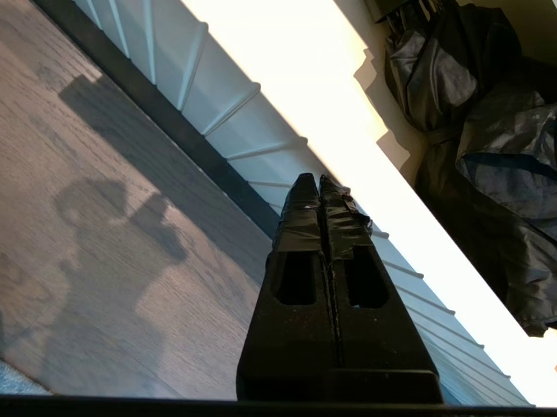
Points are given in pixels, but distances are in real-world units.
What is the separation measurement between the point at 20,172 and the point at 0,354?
0.736 ft

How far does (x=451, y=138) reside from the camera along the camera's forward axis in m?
0.234

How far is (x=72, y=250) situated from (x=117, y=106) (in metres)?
0.193

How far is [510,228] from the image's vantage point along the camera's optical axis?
0.659ft

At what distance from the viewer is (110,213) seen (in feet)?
1.583

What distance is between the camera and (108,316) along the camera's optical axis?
490mm

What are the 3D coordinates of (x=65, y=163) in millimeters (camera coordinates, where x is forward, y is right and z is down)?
(463, -266, -57)

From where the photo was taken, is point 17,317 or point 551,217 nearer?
point 551,217

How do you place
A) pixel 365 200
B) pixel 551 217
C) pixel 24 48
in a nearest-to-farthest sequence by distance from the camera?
1. pixel 365 200
2. pixel 551 217
3. pixel 24 48

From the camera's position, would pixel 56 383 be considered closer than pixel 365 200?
No

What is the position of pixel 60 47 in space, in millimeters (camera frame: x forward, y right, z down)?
(453, -267, -197)

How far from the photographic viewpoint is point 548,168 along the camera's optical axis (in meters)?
0.192

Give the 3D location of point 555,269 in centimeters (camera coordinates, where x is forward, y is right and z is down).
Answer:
(20.0, 15.2, 3.4)

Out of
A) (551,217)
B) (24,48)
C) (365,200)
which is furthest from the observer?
(24,48)

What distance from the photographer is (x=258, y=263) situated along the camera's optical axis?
54.9cm

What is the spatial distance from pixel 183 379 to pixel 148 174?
11.48 inches

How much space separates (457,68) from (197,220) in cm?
38.2

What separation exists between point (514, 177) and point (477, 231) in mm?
42

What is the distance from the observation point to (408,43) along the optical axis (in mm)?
226

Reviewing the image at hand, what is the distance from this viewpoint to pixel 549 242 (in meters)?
0.198

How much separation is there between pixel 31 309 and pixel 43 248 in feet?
0.255

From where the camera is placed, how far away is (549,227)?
19.8cm

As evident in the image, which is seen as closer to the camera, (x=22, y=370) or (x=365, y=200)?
(x=365, y=200)
